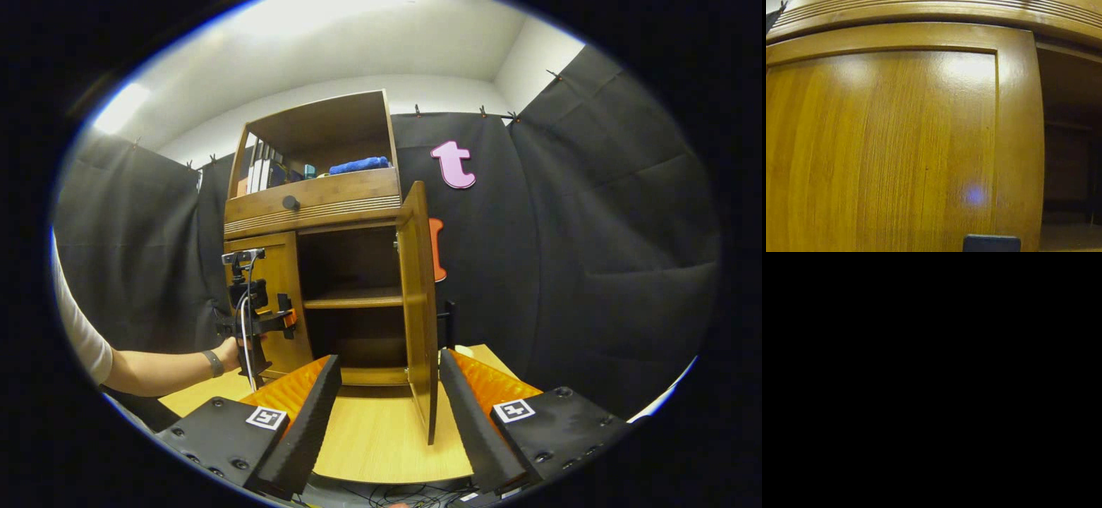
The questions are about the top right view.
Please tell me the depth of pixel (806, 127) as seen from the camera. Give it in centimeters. 17.3cm.
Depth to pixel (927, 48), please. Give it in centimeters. 18.8cm.
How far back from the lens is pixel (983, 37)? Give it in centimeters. 18.9cm.
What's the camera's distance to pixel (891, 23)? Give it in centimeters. 20.1cm.
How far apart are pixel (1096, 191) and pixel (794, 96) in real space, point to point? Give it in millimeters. 582mm.
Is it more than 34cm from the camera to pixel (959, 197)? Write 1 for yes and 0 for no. 0
